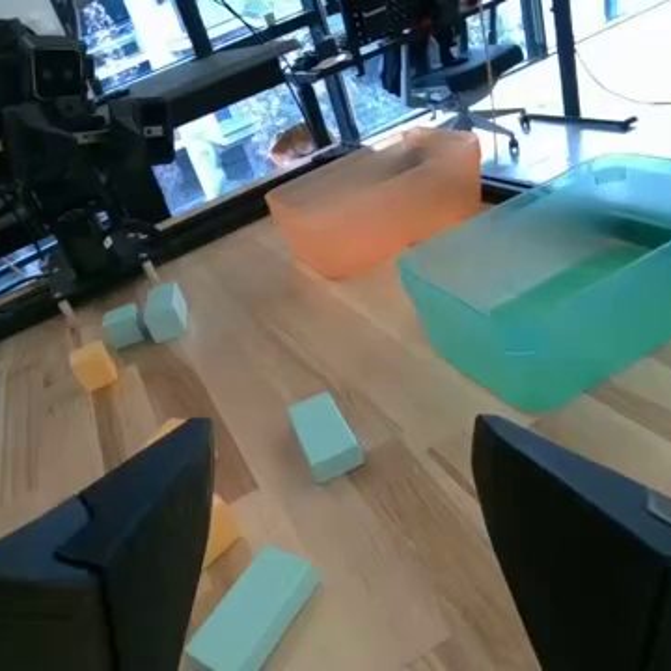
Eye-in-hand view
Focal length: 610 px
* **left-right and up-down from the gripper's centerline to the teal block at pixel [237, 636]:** 3 centimetres to the left, 16 centimetres down
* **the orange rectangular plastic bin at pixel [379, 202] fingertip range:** 44 centimetres
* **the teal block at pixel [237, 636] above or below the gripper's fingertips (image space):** below
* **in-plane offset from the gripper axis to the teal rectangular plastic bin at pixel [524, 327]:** 10 centimetres to the right, 4 centimetres down
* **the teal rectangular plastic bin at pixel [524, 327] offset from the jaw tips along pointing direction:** 19 centimetres
